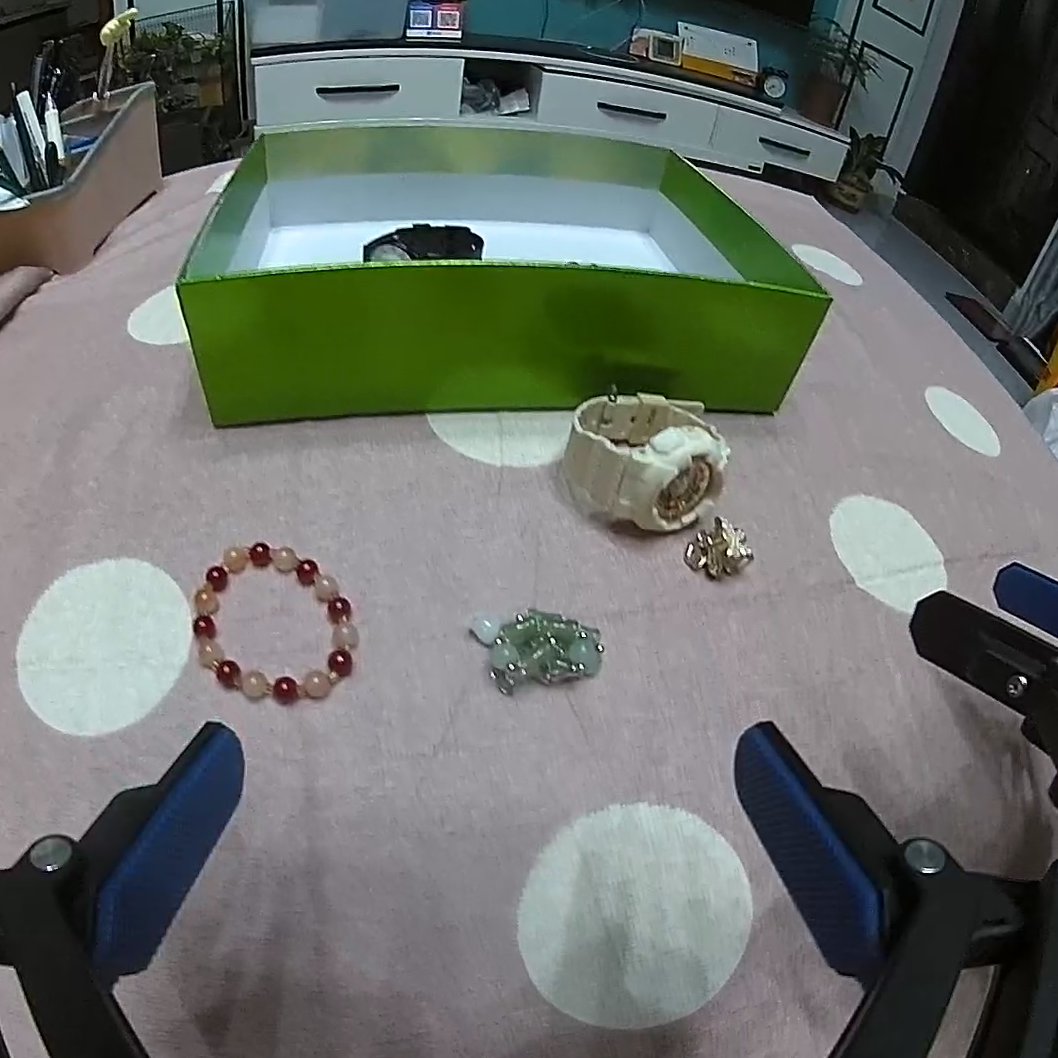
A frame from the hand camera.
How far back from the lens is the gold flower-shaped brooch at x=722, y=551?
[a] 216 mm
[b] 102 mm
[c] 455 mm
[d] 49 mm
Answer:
a
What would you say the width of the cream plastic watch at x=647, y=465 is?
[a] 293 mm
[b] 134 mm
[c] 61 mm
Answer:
c
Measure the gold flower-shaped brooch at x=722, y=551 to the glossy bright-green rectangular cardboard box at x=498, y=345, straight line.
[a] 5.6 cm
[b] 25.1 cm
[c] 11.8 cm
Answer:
c
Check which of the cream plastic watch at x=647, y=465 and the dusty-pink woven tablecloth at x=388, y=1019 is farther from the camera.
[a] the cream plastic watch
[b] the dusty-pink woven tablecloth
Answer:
a
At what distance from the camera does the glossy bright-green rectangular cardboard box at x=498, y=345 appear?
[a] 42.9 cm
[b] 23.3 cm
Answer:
b
